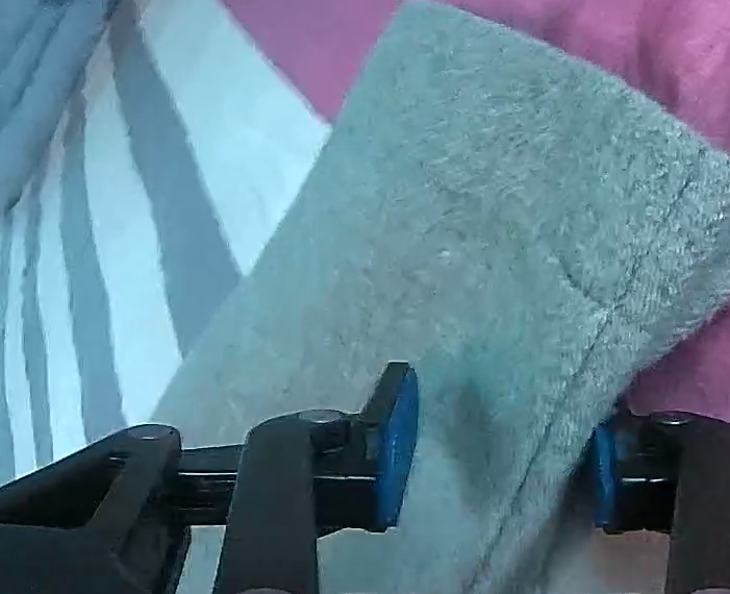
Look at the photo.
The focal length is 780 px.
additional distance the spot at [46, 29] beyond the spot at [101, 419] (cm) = 40
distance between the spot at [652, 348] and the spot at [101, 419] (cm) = 36
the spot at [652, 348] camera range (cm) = 13
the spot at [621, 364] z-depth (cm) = 13
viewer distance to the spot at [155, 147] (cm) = 48
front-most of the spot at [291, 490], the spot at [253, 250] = spot at [291, 490]
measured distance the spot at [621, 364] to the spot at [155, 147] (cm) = 41
